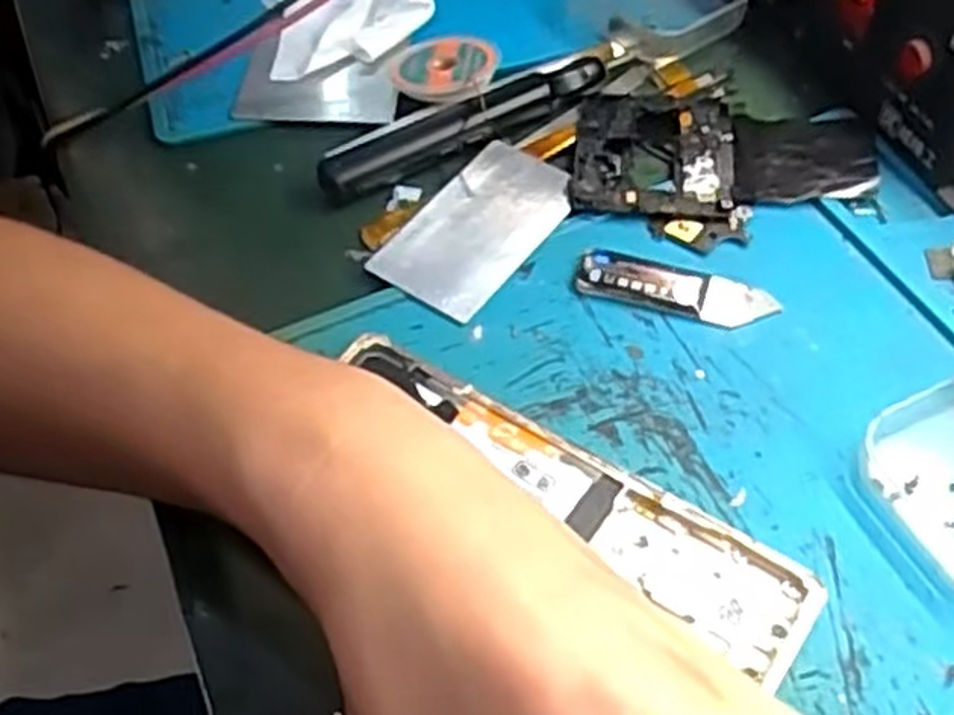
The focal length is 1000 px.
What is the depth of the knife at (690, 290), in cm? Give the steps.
Edge pixels: (577, 265), (775, 314)
Actual size across the view: about 7.1 cm
Size in pixels = sqrt((775 - 577)^2 + (314 - 265)^2) = 204 px
Depth = focal length * actual size / size in pixels = 1000 * 7.1 / 204 = 34.8 cm
